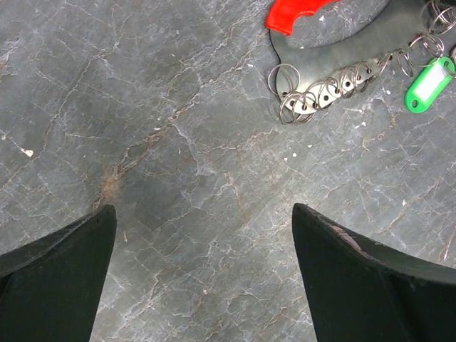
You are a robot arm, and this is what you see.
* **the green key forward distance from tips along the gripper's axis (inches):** 4.8
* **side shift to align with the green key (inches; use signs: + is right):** 6.9
